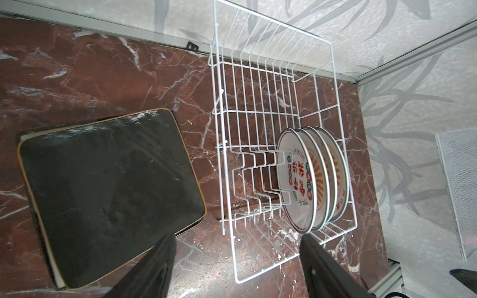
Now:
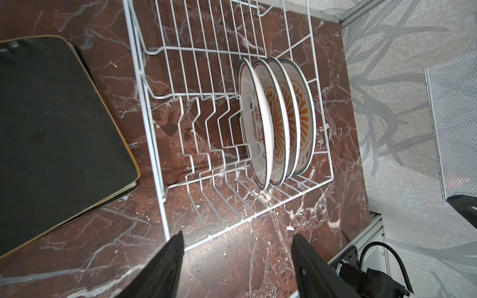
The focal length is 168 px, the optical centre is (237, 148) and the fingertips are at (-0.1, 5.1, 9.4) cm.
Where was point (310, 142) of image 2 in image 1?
[342, 194]
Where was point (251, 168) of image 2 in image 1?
[285, 210]
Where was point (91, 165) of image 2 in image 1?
[176, 202]
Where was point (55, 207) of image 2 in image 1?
[150, 233]
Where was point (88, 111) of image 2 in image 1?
[176, 161]
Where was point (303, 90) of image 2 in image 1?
[335, 153]
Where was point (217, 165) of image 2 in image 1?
[256, 205]
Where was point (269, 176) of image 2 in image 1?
[313, 225]
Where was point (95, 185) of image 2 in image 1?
[177, 218]
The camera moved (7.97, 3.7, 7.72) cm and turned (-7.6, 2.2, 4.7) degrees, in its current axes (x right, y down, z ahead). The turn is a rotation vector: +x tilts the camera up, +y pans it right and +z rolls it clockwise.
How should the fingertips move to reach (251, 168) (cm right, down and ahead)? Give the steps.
In image 1: (285, 210)
Lens distortion: small
Corrected for the turn = (285, 210) rotated by (7.6, -2.2, -4.7) degrees = (280, 182)
Shift in x = 280 - 251 = 29 px
Pixels from centre = 280 - 237 = 43 px
Depth = (focal length × move right - pixels from centre × move ahead) / shift = (168 × 7.97 - 43 × 7.72) / 29 = (1338.96 - 331.96) / 29 = 1007 / 29 = 34.7 cm
Right of the camera ≈ 2.9 cm
Down from the camera ≈ 3.9 cm
Offset = (right, down, depth) - fingertips = (2.9, 3.9, 34.7) - (-0.1, 5.1, 9.4) = (3.0, -1.2, 25.3) cm
If I closed now, would that point be between the fingertips? no
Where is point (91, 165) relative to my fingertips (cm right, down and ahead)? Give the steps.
In image 1: (176, 202)
Lens distortion: small
Corrected for the turn = (176, 202) rotated by (7.6, -2.2, -4.7) degrees = (175, 184)
Shift in x = 175 - 91 = 84 px
Pixels from centre = 175 - 237 = -62 px
Depth = (focal length × move right - pixels from centre × move ahead) / shift = (168 × 7.97 - (-62) × 7.72) / 84 = (1338.96 - (-478.64)) / 84 = 1817.6 / 84 = 21.6 cm
Right of the camera ≈ -18.9 cm
Down from the camera ≈ 2.1 cm
Offset = (right, down, depth) - fingertips = (-18.9, 2.1, 21.6) - (-0.1, 5.1, 9.4) = (-18.8, -3.0, 12.2) cm
If I closed now, would that point be between the fingertips? no
